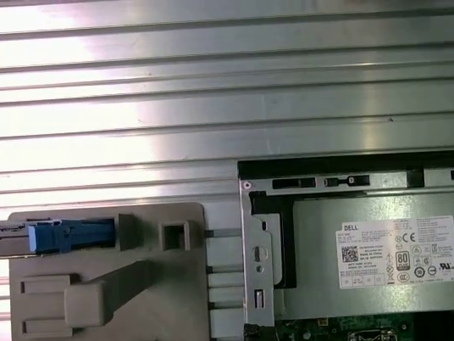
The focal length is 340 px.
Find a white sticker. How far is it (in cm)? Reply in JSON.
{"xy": [412, 250], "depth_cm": 21.4}
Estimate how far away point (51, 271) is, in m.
0.37
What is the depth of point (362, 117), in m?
0.38
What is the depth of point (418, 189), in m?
0.21
